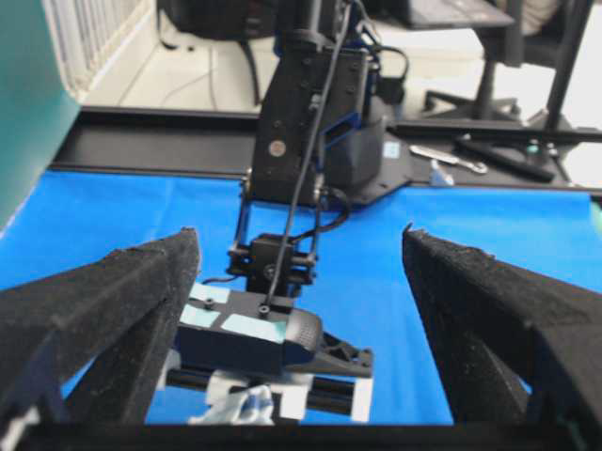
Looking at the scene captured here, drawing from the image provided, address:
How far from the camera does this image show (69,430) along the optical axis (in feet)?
0.32

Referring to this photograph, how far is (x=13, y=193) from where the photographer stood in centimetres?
71.2

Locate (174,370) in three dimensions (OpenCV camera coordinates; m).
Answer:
(-0.071, 0.092, 0.368)

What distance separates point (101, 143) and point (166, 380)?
0.58 meters

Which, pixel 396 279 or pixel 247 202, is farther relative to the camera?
pixel 396 279

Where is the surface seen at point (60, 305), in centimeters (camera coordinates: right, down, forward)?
(-4.0, 1.5, 10.3)

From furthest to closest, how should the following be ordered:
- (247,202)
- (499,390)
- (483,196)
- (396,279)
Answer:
(483,196) > (396,279) > (247,202) > (499,390)

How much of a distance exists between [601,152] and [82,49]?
88.25 inches

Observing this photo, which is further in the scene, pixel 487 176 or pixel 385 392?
pixel 487 176

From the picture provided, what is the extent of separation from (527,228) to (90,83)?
231.7 centimetres

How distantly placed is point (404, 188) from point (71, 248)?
40.8cm

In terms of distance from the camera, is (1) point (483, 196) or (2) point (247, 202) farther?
(1) point (483, 196)

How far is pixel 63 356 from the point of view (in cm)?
9.5

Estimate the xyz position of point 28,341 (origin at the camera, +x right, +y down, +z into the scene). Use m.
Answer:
(-0.040, 0.018, 0.092)

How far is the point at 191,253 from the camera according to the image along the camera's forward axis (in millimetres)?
159

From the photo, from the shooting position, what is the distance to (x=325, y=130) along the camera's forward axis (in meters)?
0.41

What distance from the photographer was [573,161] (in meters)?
0.85

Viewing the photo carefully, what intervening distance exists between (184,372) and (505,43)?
2105 mm

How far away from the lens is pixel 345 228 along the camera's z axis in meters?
0.70

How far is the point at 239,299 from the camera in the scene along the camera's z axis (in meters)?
0.36

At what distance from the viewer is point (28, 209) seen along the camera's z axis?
72.1 cm

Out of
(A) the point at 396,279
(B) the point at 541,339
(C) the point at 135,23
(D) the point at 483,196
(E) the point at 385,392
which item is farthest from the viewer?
(C) the point at 135,23

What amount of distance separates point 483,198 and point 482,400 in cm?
65.8
